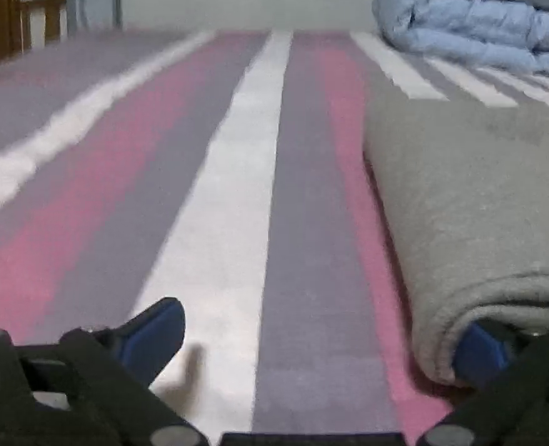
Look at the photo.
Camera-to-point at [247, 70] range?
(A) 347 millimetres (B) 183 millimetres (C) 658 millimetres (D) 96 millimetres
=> C
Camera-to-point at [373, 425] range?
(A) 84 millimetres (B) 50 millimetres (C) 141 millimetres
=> C
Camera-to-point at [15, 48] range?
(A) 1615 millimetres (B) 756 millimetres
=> A
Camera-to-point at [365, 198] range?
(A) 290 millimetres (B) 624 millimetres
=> A
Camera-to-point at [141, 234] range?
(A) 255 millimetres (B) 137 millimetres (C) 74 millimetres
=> A
